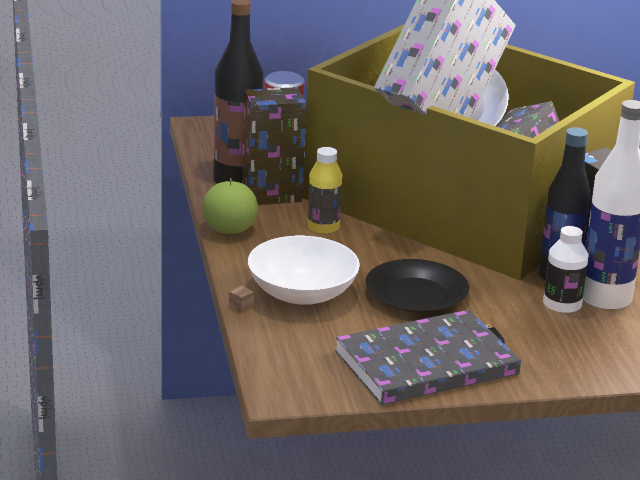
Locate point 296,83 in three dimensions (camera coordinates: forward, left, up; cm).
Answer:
(276.1, 3.9, 25.7)

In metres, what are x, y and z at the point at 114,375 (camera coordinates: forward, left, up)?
(3.310, 0.404, -0.266)

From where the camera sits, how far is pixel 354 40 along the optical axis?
9.708 ft

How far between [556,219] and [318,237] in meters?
0.344

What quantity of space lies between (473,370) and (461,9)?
56.7 centimetres

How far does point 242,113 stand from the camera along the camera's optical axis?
262.3 cm

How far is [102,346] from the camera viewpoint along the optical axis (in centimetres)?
340.3

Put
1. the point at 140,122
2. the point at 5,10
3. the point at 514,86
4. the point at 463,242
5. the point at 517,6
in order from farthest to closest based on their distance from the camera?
the point at 5,10 > the point at 140,122 > the point at 517,6 > the point at 514,86 > the point at 463,242

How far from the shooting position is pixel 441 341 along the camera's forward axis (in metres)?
2.260

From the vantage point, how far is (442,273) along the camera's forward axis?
96.24 inches

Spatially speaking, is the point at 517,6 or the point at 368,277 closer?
the point at 368,277

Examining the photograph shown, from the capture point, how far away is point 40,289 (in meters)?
1.961

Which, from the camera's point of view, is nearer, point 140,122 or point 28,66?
point 28,66

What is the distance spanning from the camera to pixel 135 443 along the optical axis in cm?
311.2

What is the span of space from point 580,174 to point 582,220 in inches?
2.77

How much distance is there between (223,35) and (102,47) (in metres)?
1.966

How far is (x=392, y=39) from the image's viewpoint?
8.882 ft
